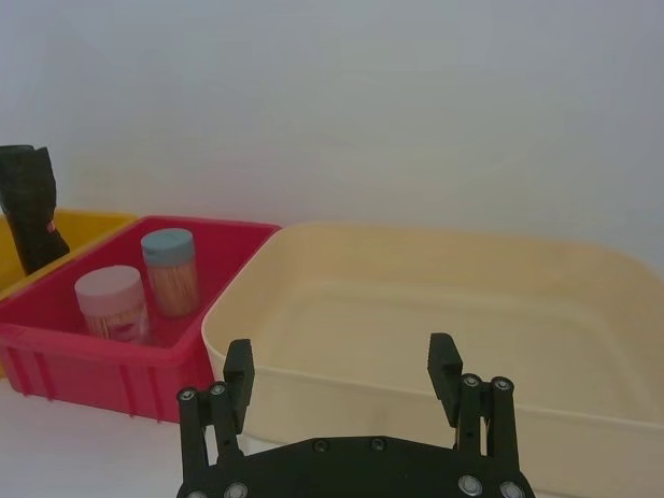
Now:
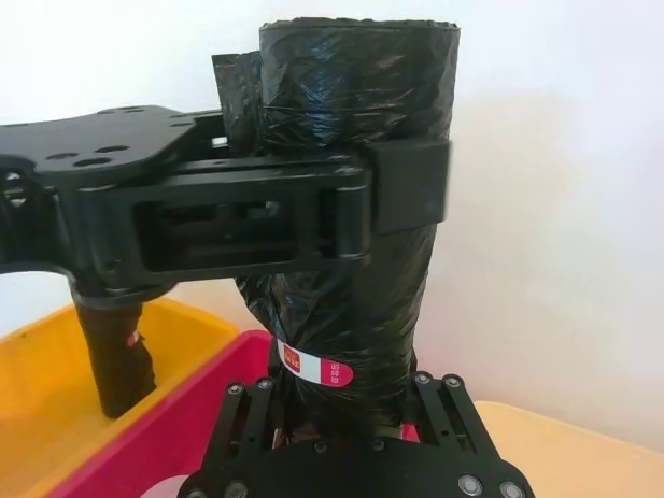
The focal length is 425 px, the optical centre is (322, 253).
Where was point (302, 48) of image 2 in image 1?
moved
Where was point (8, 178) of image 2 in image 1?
out of view
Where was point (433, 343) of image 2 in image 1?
[284, 202]
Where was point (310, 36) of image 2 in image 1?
moved
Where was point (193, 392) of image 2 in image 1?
[110, 246]
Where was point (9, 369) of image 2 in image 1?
out of view
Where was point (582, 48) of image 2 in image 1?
out of view
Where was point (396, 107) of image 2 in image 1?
moved
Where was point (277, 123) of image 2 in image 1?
moved
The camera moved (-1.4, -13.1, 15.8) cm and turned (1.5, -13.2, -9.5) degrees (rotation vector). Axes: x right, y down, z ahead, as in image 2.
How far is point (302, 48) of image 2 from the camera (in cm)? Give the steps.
Same point in image 1: it moved, so can't triangulate
Depth by eye ≈ 8.1 cm
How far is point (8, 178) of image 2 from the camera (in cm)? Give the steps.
Same point in image 1: out of view, so can't triangulate
Depth by eye ≈ 8.2 cm
